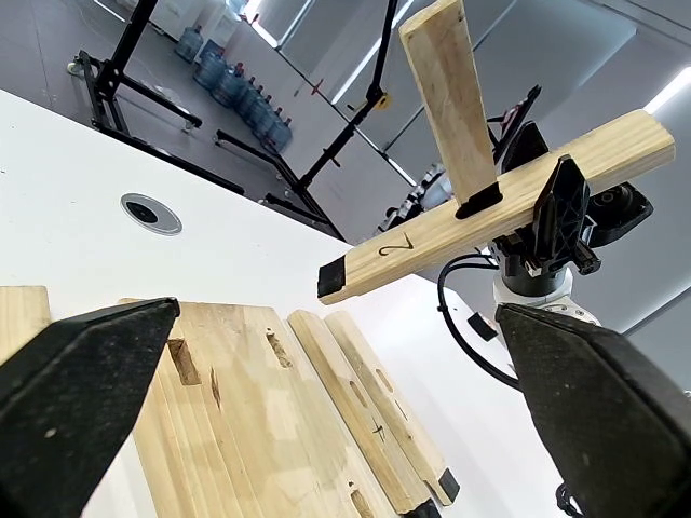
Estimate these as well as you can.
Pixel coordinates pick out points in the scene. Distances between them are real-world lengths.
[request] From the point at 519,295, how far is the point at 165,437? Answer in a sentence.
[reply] The actual distance between the point at 519,295 and the point at 165,437 is close to 30.0 centimeters.
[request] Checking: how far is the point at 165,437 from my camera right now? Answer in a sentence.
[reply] The distance from the camera to the point at 165,437 is 17.6 centimeters.
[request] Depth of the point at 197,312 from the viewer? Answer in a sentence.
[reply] The point at 197,312 lies at roughly 24.3 centimeters from the camera.
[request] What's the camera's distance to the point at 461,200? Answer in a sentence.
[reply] Measured from the camera, the point at 461,200 is 21.3 centimeters away.
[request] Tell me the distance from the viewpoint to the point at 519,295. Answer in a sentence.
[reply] The picture puts the point at 519,295 at a depth of 30.7 centimeters.
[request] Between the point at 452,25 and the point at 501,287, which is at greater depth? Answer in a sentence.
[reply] Of the point at 452,25 and the point at 501,287, the more distant from the viewpoint is the point at 501,287.
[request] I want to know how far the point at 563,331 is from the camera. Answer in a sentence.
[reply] The point at 563,331 lies at roughly 7.0 centimeters from the camera.
